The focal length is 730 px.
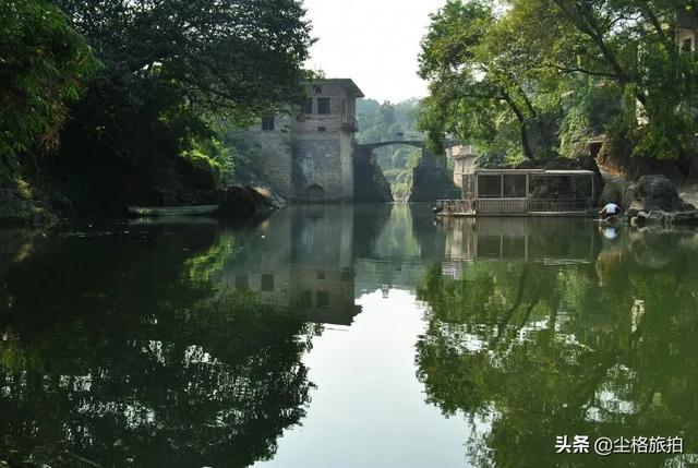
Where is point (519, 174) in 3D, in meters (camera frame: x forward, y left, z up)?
(32.09, -7.49, 2.63)

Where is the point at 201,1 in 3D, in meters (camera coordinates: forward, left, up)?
(27.39, 5.54, 8.70)

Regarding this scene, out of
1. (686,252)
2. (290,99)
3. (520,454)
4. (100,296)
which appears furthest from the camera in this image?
(290,99)

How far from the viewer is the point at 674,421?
199 inches

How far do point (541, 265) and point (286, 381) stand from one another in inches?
339

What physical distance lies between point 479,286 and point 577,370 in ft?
15.9

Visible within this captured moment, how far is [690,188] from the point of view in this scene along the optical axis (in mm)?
29797

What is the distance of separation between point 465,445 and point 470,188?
29871 mm

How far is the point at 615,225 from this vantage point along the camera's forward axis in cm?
2550

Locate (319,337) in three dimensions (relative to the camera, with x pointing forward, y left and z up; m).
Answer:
(7.80, 0.32, -1.11)

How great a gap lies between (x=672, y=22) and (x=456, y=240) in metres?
15.1

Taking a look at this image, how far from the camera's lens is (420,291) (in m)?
10.8

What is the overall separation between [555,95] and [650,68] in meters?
7.38

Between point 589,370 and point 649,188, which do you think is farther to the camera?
point 649,188

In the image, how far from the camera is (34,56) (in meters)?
6.49

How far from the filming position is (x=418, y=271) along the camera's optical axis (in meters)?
13.3

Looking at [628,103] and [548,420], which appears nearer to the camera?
[548,420]

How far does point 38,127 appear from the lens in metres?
6.90

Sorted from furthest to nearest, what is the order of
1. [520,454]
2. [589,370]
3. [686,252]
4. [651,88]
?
1. [651,88]
2. [686,252]
3. [589,370]
4. [520,454]

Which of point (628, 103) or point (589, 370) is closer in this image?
point (589, 370)

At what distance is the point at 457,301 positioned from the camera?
9766mm

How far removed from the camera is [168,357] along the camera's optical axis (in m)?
6.69

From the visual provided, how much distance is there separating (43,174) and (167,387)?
2439cm
